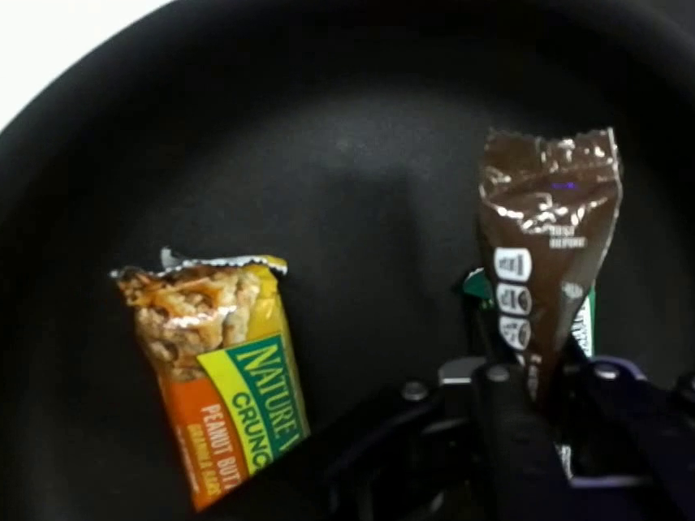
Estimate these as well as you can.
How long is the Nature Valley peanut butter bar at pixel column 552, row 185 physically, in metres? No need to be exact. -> 0.05 m.
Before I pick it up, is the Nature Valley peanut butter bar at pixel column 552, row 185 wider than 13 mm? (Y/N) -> Y.
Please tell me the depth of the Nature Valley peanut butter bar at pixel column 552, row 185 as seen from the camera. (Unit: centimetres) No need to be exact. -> Somewhere near 13 cm.
